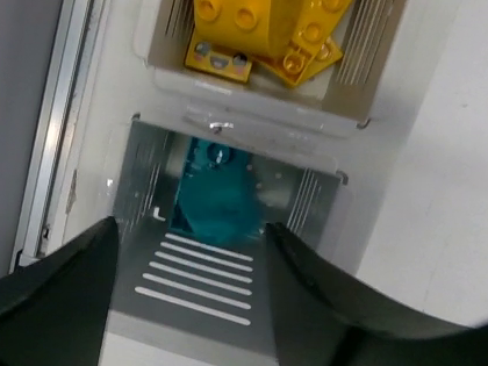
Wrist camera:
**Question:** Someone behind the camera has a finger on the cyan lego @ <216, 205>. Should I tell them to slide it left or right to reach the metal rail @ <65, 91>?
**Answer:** Left

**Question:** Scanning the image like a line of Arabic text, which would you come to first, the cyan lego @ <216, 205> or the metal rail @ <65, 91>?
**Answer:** The cyan lego

